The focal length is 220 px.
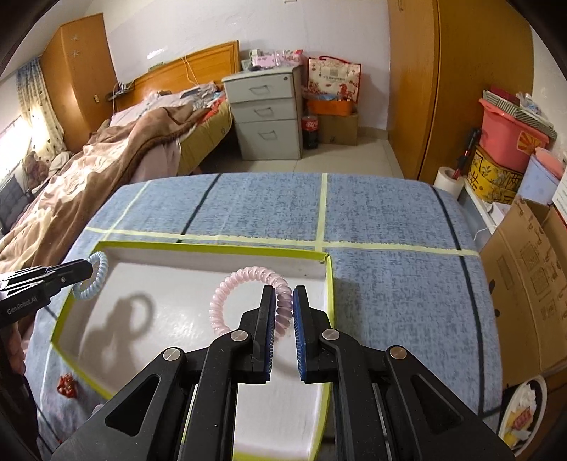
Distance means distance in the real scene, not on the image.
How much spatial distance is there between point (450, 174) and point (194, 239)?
0.99 m

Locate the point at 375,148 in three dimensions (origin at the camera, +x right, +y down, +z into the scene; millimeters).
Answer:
(653, -623, 1330)

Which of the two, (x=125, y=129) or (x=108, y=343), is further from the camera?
(x=125, y=129)

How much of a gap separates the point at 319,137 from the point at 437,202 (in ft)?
4.27

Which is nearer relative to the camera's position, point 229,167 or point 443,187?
point 443,187

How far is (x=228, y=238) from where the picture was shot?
223 mm

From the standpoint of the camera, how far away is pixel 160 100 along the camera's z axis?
1.19 meters

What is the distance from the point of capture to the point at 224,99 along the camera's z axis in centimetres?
111.9

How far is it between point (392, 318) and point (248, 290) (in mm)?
121

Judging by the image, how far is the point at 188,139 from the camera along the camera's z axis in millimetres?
856

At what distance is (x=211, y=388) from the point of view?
0.05m

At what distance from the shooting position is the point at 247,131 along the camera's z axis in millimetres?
1186

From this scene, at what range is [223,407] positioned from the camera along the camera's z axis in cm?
4.3

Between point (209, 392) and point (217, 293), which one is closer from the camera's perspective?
point (209, 392)

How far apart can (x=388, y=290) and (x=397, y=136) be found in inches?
50.61

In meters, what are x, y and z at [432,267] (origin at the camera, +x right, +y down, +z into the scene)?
(0.142, 0.028, 0.169)

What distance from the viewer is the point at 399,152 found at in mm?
1107
